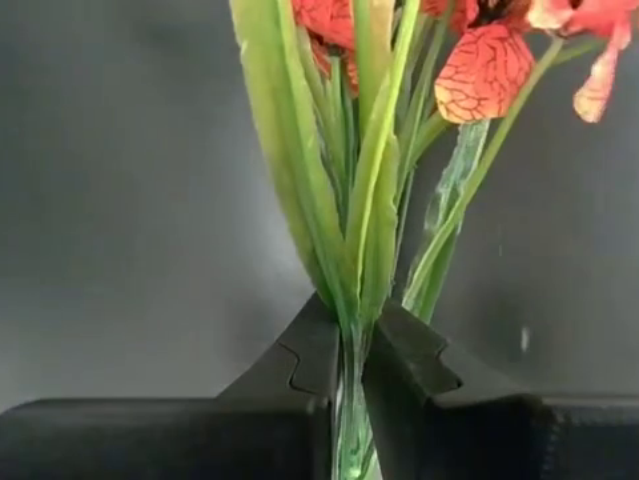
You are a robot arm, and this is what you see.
<question>What's the as-the-crow-flies distance from pixel (x=184, y=19) to pixel (x=534, y=135) (inches)? No need to be exact.</question>
<answer>I get 6 in.</answer>
<question>Give me the range from the camera to pixel (x=534, y=135). Answer in inches. No need to be exact.</question>
<answer>Roughly 6 in.</answer>
<question>Please compare pixel (x=88, y=27) and pixel (x=525, y=276) and say which is nearer to the camera.</question>
<answer>Should be pixel (x=525, y=276).</answer>
